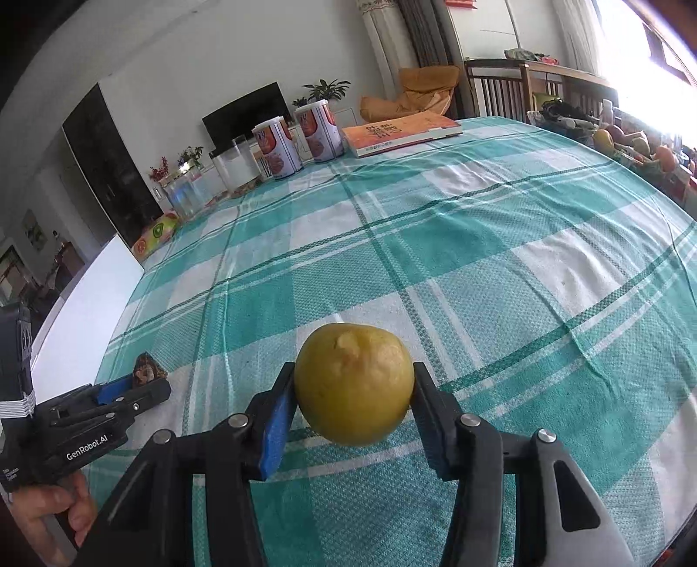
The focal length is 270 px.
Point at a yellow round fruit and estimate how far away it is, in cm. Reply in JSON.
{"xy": [354, 373], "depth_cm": 8.9}
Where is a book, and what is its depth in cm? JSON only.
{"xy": [397, 132], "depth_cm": 40.4}
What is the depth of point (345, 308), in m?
0.186
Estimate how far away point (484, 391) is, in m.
0.119
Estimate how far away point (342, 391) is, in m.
0.088
